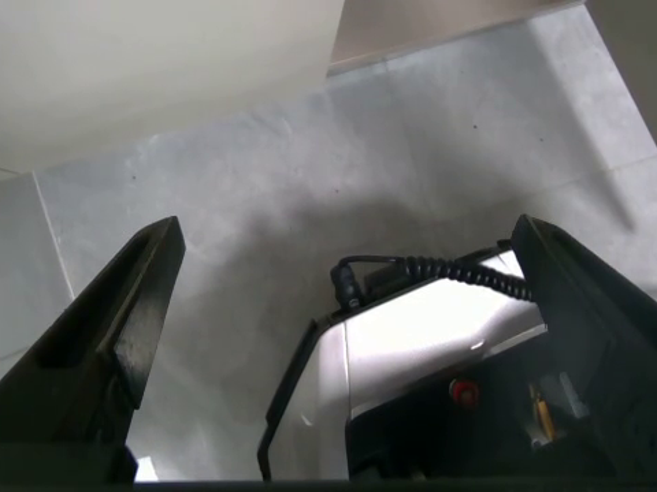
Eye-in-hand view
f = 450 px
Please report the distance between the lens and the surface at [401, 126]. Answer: Looks like 685 mm.
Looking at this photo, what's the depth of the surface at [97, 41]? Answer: About 298 mm.
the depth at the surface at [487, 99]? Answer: It's 700 mm away.
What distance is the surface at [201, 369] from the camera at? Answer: I'd say 663 mm.
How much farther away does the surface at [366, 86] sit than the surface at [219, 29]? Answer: My estimate is 339 mm.
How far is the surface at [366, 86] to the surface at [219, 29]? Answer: 374 mm
